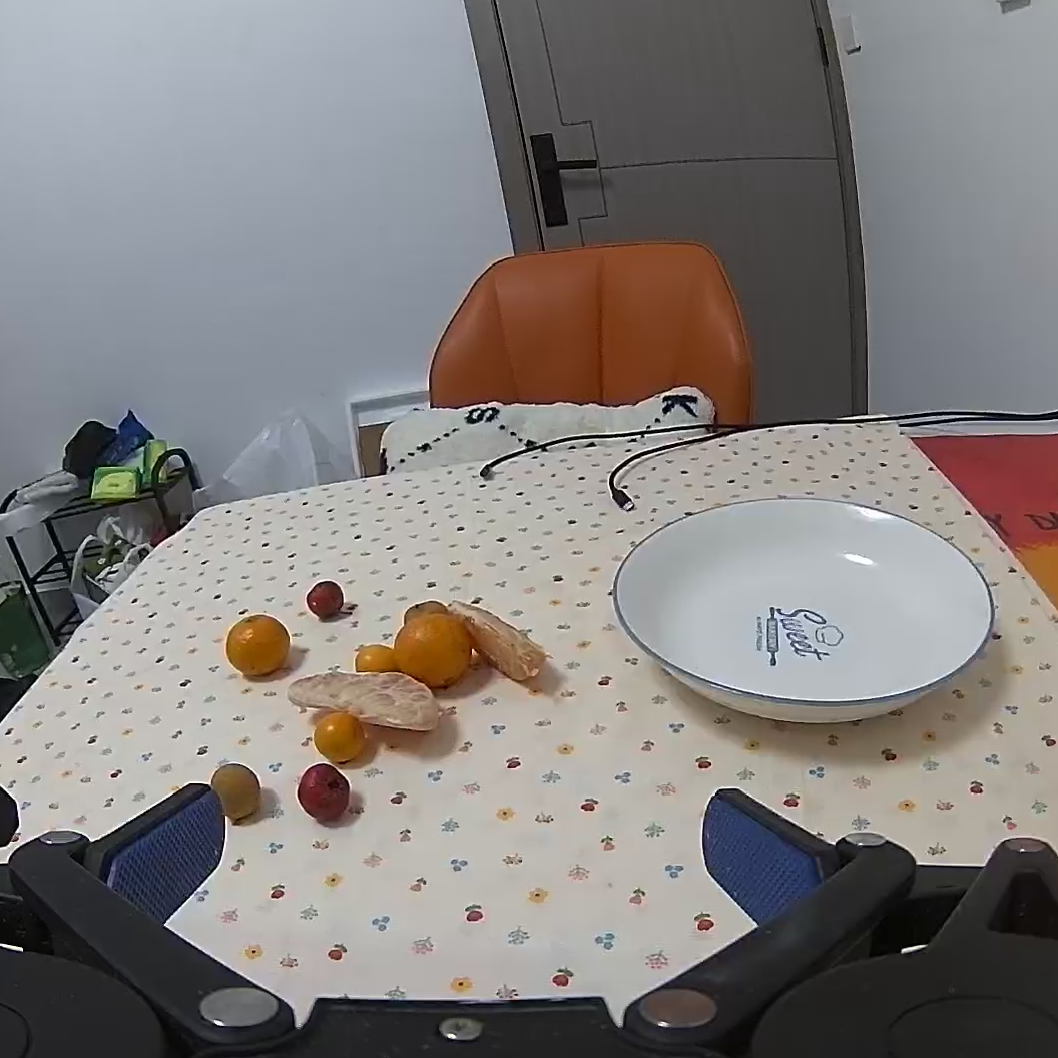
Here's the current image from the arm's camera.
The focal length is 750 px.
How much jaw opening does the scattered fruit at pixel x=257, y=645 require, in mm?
Around 40 millimeters, I'd say.
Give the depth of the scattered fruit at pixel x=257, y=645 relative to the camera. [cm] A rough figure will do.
The camera is 45 centimeters from the scattered fruit at pixel x=257, y=645.
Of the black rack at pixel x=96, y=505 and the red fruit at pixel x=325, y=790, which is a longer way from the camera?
The black rack sits farther back.
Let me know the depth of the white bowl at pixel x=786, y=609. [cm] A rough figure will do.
41 centimeters.
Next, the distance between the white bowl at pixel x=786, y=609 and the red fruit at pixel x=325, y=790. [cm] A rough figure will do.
roughly 27 centimeters
